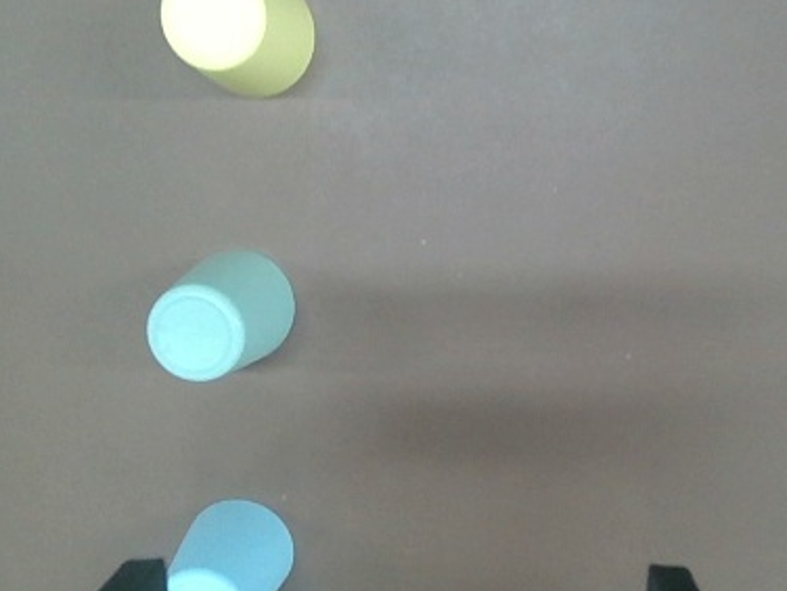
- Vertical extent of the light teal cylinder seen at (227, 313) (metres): 0.086
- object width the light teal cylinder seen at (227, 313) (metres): 0.063
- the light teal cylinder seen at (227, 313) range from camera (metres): 0.451
